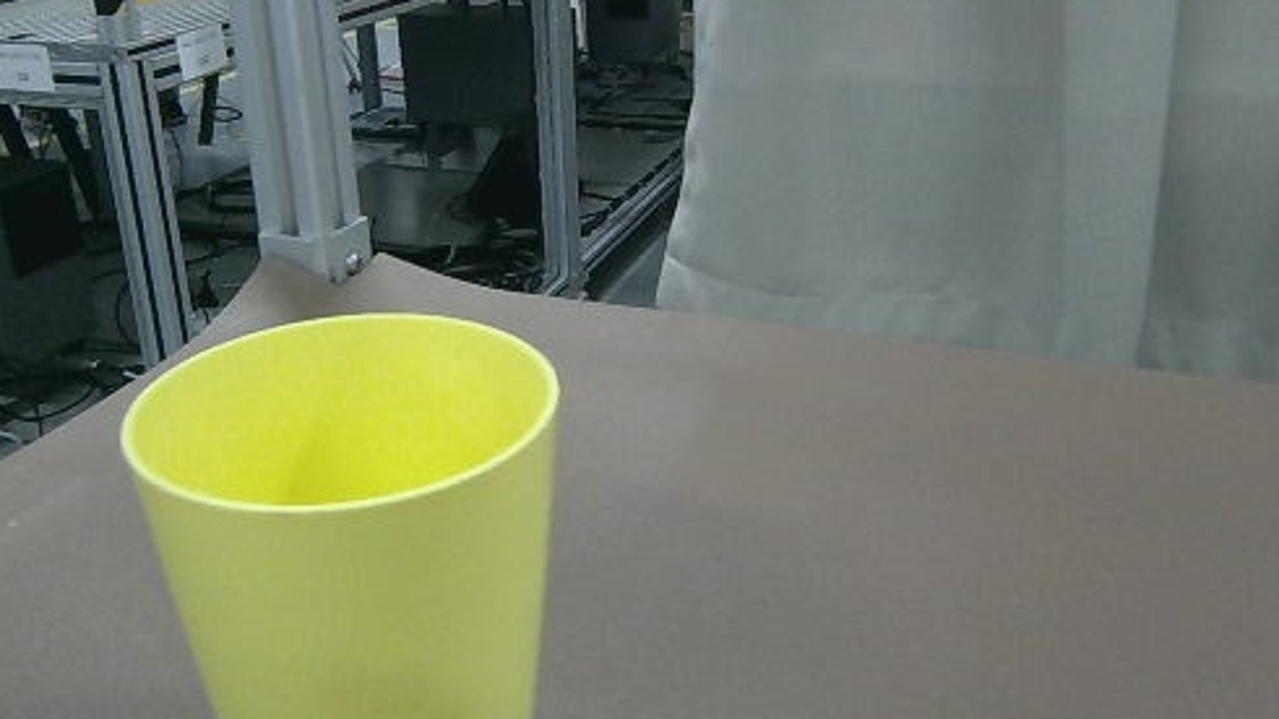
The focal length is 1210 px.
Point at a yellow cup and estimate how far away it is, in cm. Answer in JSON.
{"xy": [345, 475], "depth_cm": 26.5}
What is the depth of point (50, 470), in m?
0.38
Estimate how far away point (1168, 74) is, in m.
0.86
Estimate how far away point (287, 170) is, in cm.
47.9
